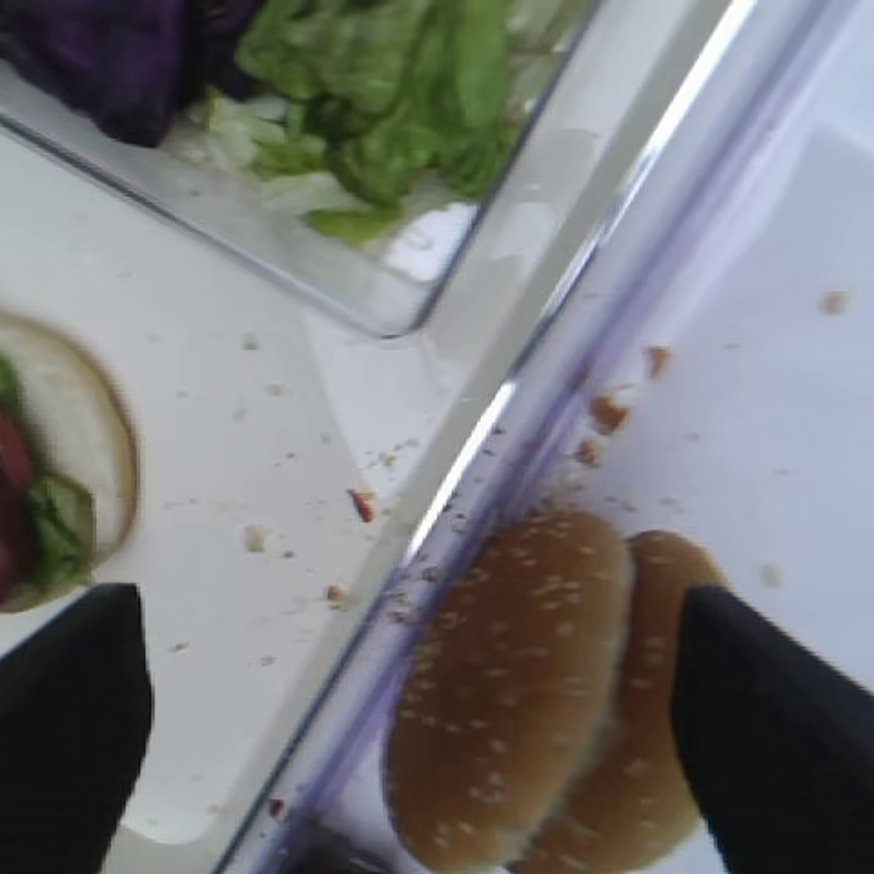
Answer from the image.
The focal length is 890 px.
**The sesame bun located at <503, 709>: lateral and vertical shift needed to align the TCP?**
Right: 1.9cm, down: 5.0cm

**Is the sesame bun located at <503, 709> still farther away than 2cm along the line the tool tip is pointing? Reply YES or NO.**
YES

